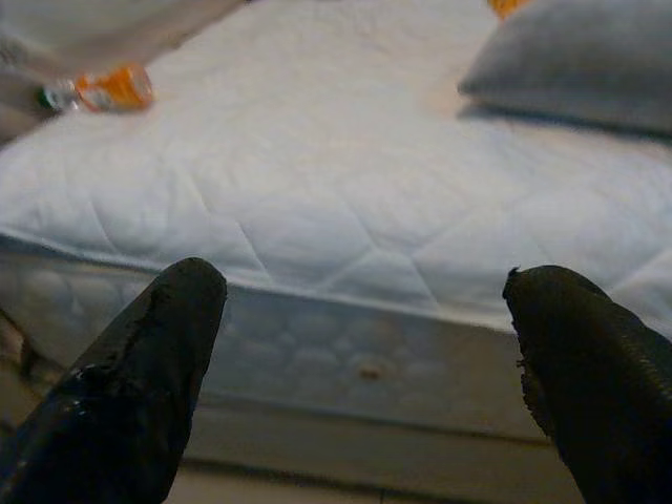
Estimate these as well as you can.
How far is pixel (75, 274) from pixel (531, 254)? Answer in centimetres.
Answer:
approximately 46.4 cm
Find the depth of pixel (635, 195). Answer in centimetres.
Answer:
approximately 37.8 cm
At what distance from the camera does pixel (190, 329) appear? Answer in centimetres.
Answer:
approximately 8.1 cm
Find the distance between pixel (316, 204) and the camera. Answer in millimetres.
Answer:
approximately 426 mm
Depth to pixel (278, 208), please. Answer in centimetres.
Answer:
approximately 42.8 cm
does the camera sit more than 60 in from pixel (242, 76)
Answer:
no
